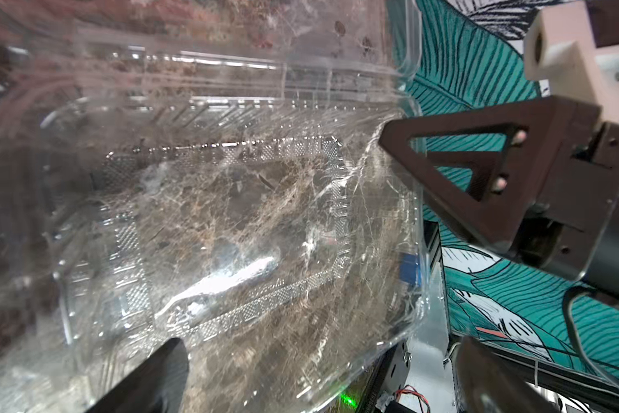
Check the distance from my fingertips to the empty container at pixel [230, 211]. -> About 96 mm.
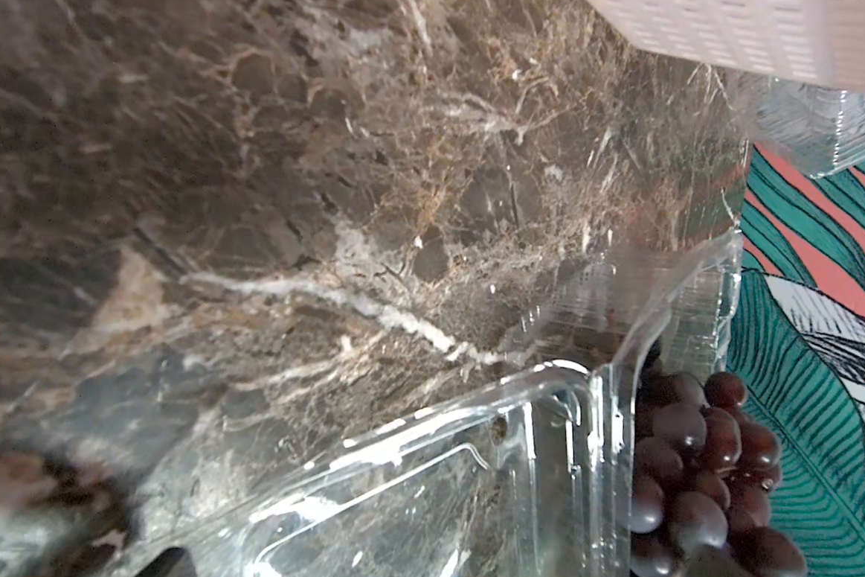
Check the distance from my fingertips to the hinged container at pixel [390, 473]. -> About 65 mm.
